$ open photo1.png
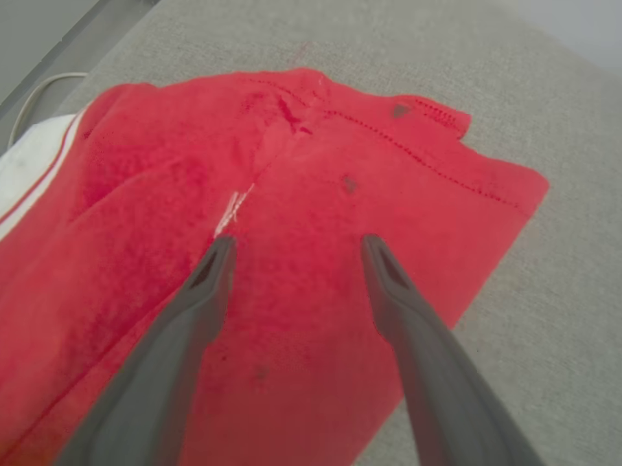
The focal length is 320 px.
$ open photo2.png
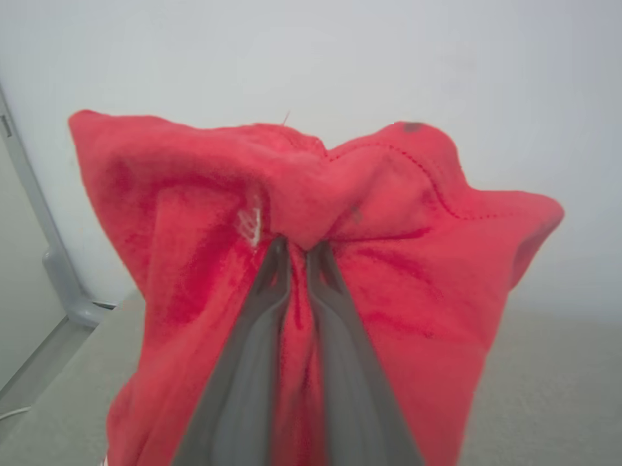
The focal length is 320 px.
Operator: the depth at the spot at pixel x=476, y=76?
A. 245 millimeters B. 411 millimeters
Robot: B
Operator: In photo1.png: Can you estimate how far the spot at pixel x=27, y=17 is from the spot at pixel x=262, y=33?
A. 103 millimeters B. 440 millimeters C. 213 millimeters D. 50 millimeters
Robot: B
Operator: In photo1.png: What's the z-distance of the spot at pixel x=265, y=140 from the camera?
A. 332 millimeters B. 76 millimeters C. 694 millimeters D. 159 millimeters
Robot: D
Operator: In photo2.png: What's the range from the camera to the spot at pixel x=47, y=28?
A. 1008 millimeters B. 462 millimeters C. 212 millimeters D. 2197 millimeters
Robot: B
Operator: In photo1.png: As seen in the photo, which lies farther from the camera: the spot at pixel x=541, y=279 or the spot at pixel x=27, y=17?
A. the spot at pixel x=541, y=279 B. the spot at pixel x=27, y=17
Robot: B
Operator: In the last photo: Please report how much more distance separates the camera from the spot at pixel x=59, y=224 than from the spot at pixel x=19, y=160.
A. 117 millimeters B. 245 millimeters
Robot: A
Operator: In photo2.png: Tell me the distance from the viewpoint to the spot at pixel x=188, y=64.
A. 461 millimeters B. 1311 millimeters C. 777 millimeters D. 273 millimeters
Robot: A
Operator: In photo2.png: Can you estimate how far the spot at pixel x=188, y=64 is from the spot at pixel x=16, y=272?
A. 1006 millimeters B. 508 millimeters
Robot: B
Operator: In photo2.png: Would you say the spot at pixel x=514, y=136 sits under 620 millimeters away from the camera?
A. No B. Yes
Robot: B
